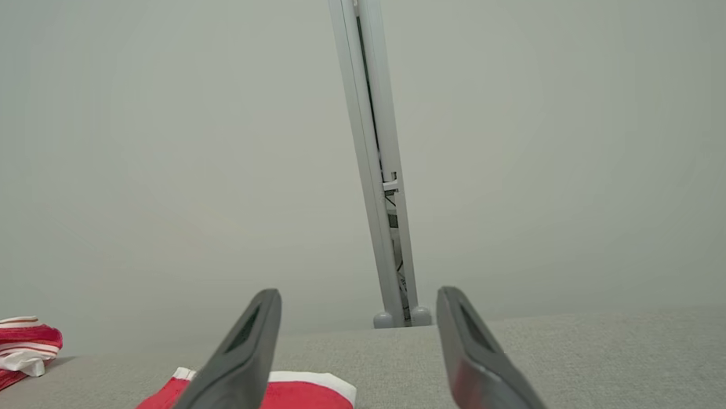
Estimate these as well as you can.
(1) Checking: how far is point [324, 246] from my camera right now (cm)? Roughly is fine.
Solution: I'd estimate 68 cm.
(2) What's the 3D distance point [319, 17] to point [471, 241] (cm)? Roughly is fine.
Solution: My estimate is 42 cm.
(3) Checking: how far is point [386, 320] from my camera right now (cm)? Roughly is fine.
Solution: It's about 71 cm away.
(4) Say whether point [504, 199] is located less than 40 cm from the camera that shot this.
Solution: Nope.
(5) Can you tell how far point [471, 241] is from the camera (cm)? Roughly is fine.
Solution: 65 cm.
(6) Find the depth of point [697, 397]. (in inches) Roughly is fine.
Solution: It's about 11 in away.
